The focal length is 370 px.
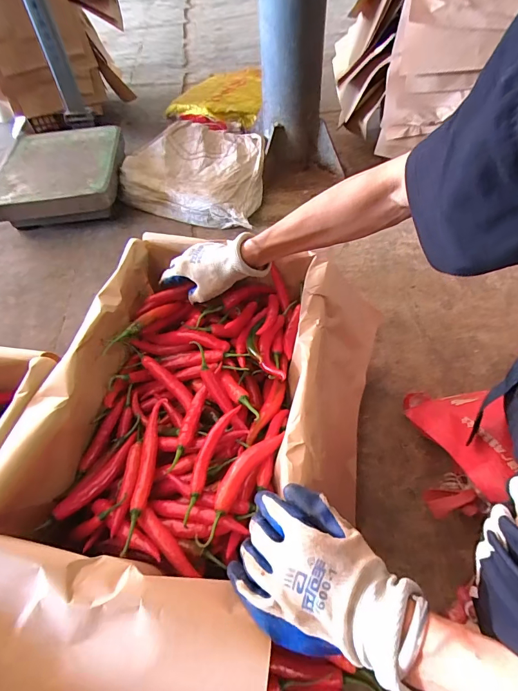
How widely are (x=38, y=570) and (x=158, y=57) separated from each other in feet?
8.338

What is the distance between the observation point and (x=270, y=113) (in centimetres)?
101.1

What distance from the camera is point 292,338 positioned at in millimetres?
526

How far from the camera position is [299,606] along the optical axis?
0.280 meters

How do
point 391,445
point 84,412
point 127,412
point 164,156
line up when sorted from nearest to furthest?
point 84,412 < point 127,412 < point 391,445 < point 164,156

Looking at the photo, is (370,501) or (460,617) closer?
(460,617)

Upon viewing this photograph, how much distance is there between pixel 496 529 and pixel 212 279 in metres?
0.396

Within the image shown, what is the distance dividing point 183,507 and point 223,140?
106.6cm

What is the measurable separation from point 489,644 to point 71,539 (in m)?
0.402

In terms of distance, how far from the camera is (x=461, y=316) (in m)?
0.744

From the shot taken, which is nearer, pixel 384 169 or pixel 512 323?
pixel 384 169

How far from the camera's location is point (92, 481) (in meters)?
0.426

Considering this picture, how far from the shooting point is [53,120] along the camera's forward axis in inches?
54.06

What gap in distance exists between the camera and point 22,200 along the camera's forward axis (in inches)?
34.94

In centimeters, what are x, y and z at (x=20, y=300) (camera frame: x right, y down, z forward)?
(-54.1, -10.3, 83.6)

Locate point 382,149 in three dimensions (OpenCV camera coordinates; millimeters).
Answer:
(338, -535, 1008)

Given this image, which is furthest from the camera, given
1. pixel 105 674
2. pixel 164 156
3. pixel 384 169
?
pixel 164 156

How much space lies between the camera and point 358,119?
1.044 metres

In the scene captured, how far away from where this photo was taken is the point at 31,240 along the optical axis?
0.975m

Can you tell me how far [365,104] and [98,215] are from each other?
78.5 cm

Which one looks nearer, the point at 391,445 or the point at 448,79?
the point at 391,445

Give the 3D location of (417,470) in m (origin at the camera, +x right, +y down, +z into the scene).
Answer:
(0.246, 0.194, 0.569)

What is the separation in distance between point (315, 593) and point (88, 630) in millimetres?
183
